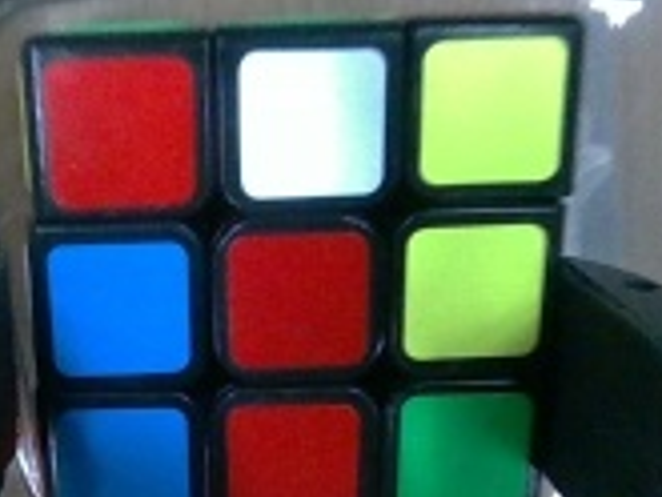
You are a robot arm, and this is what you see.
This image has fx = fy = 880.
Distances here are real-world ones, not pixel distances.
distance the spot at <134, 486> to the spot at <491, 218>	4.9 centimeters.
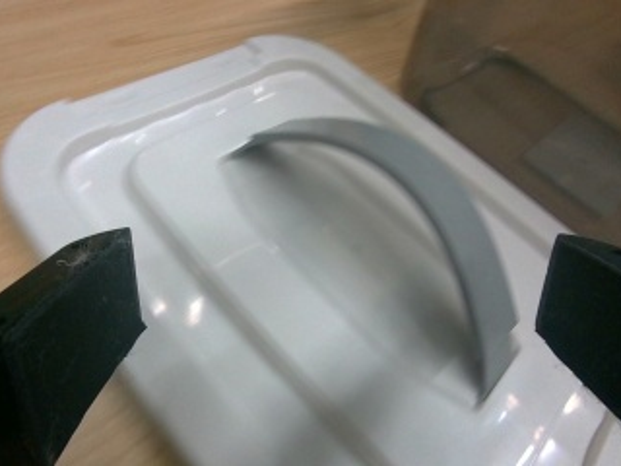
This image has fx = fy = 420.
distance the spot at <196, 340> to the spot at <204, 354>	0.5 centimeters.
